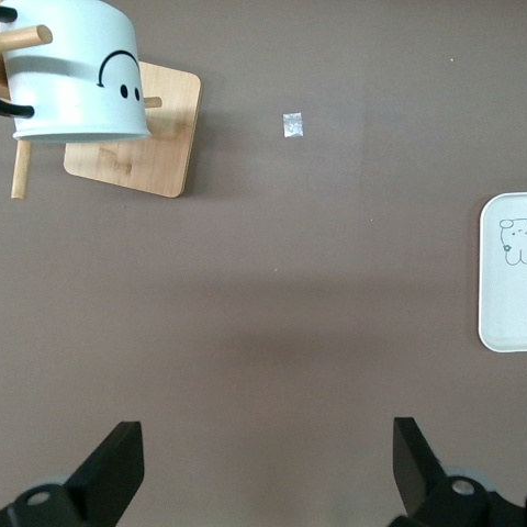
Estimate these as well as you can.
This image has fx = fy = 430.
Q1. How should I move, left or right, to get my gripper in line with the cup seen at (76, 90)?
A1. left

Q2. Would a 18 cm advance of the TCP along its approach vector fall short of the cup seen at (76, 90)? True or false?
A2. false

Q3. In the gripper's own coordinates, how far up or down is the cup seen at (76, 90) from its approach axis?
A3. up 17.0 cm

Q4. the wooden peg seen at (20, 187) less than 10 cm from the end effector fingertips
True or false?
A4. false

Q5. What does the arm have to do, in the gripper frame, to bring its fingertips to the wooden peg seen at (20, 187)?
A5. left 20.7 cm, up 11.1 cm and forward 17.5 cm

